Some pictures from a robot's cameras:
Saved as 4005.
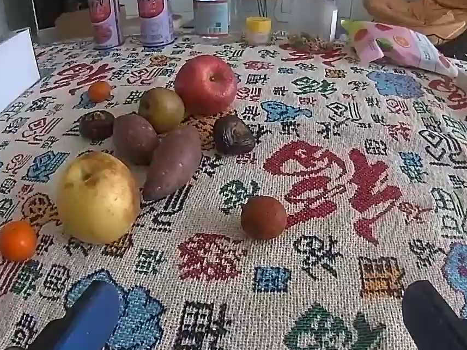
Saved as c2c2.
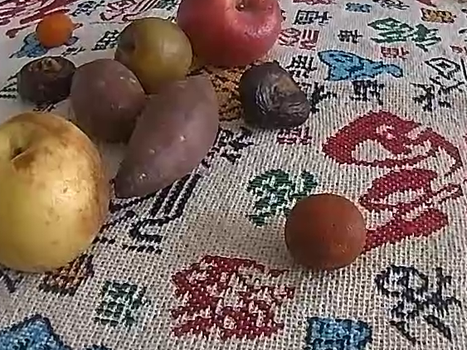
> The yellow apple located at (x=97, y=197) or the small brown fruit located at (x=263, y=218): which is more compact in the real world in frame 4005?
small brown fruit
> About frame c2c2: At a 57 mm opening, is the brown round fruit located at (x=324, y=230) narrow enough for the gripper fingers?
yep
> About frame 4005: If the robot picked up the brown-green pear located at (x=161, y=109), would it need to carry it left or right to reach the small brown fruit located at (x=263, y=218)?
right
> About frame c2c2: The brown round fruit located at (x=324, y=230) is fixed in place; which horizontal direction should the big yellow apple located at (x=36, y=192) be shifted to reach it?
right
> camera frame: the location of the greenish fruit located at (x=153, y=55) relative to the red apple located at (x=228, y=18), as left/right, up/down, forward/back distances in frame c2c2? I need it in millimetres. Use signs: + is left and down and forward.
42, 28, -16
